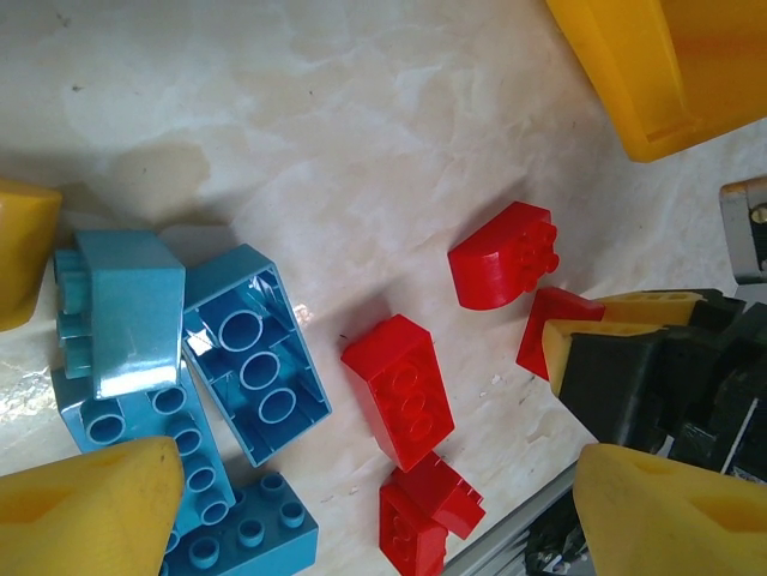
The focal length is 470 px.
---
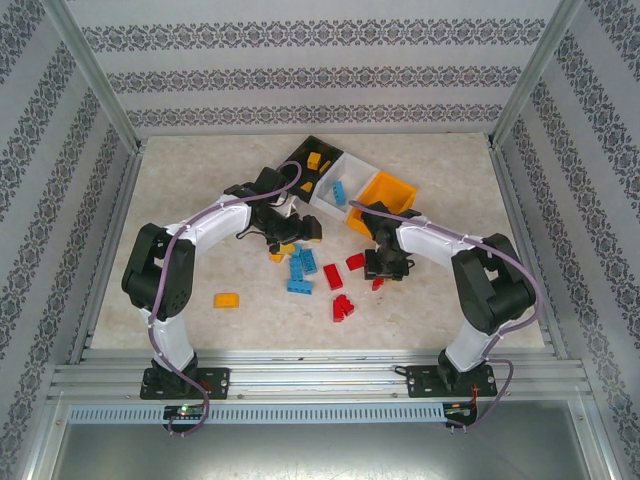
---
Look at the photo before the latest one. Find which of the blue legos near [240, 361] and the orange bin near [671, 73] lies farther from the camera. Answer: the orange bin
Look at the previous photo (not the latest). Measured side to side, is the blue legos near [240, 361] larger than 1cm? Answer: yes
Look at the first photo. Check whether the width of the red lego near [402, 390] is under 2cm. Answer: no
